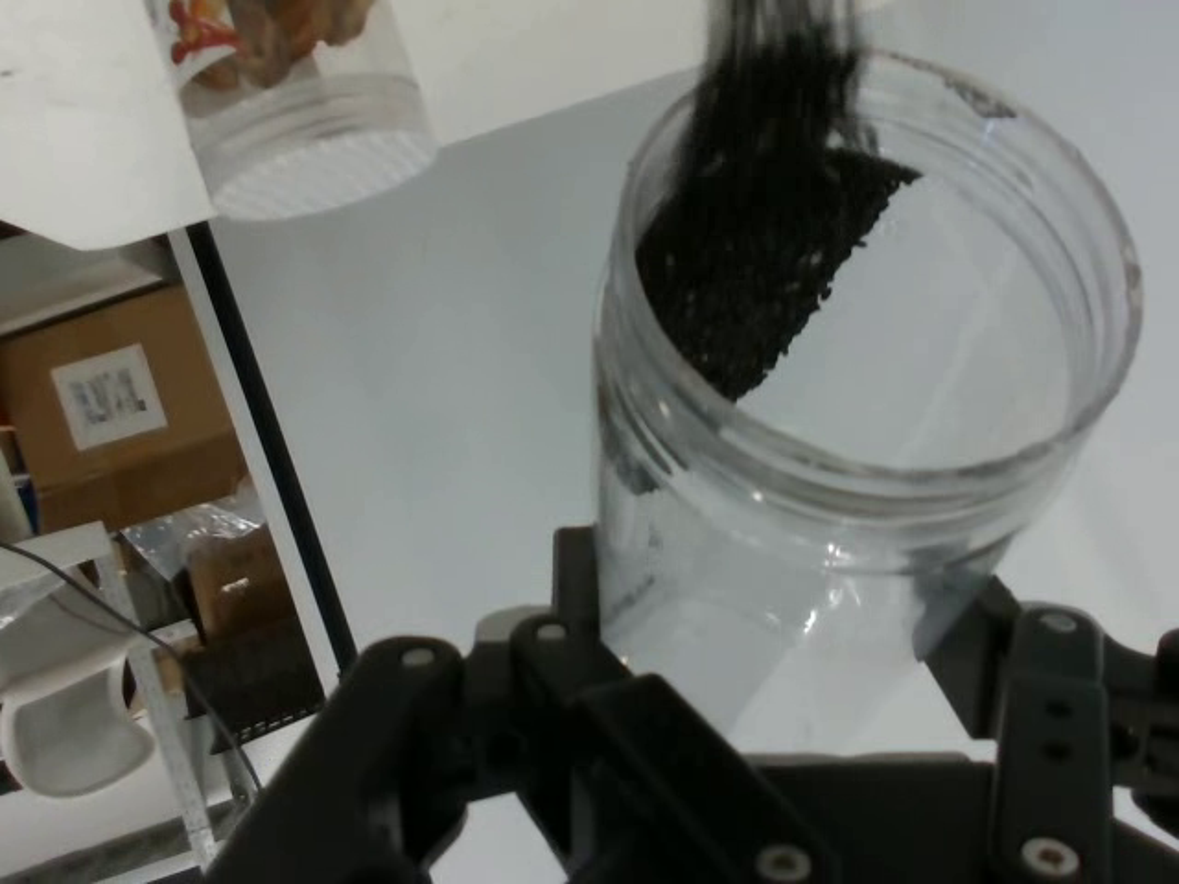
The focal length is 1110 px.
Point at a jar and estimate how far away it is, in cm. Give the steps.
Pixel: (301, 100)
Endpoints: (186, 122), (405, 50)
Size in pixels = √((405 - 186)² + (122 - 50)²) = 231 px
Physical size ≈ 6.2 cm
Depth = focal length · physical size / size in pixels = 1110 · 6.2 / 231 = 29.8 cm
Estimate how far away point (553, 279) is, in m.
1.051
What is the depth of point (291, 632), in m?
1.771
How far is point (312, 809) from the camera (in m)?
0.107
